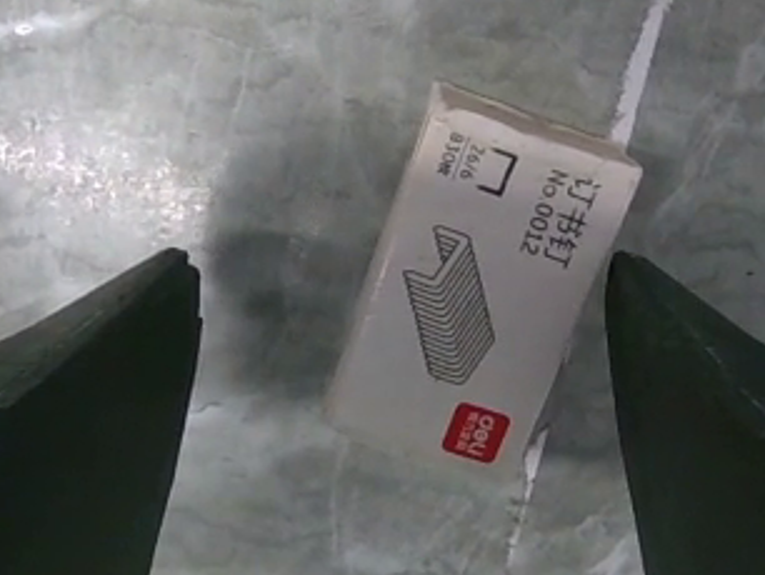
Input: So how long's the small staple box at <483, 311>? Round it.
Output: About 5 centimetres
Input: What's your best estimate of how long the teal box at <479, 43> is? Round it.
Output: Not in frame
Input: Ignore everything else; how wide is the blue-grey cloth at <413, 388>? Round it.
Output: No blue-grey cloth in view
